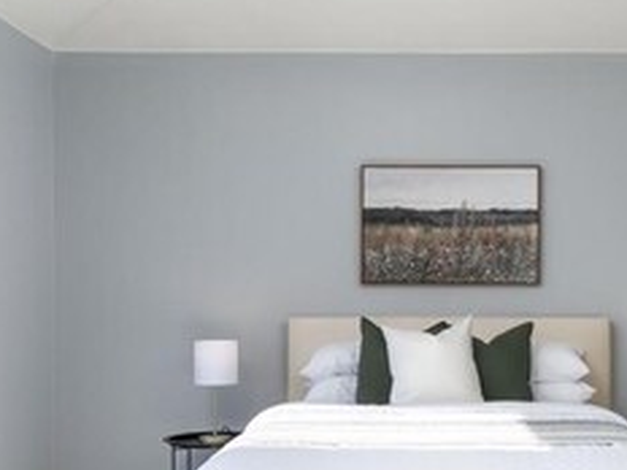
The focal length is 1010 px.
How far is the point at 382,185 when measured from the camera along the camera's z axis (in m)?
5.28

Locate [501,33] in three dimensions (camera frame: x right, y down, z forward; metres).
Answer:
(0.97, -1.03, 5.18)

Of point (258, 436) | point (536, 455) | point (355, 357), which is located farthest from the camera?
point (355, 357)

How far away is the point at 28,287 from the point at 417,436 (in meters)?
2.50

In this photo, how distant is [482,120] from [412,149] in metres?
0.40

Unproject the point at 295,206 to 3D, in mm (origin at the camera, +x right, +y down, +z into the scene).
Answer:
(-78, -143, 5350)

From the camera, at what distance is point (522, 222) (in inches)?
203

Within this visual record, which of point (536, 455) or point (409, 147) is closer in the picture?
point (536, 455)

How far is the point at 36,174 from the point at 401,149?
183 cm

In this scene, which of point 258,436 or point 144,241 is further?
point 144,241

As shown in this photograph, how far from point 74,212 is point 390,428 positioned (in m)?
2.56

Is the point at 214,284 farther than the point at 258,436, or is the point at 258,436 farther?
the point at 214,284

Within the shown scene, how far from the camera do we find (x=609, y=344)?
4.99 metres

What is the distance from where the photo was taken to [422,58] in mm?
5340

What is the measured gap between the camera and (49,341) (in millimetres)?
5423

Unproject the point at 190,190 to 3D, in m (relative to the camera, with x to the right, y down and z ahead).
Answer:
(-0.62, -0.22, 5.43)

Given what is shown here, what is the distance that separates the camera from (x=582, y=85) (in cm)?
520

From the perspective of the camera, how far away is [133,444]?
17.6 feet

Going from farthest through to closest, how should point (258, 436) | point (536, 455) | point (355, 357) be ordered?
1. point (355, 357)
2. point (258, 436)
3. point (536, 455)

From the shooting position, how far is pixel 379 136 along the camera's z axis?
210 inches

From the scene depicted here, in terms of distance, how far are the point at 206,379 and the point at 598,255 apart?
208 centimetres

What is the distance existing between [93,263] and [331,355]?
1.40m
